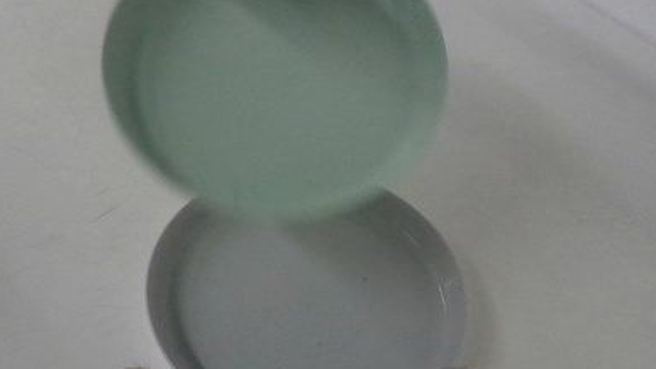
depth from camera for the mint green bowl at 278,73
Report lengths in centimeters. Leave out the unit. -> 43.7
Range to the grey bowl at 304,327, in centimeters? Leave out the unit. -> 44.4
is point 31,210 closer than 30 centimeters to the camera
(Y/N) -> N
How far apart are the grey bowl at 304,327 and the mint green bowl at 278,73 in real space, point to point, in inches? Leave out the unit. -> 5.8
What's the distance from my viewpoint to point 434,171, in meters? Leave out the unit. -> 0.537
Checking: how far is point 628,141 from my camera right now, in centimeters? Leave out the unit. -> 57.0
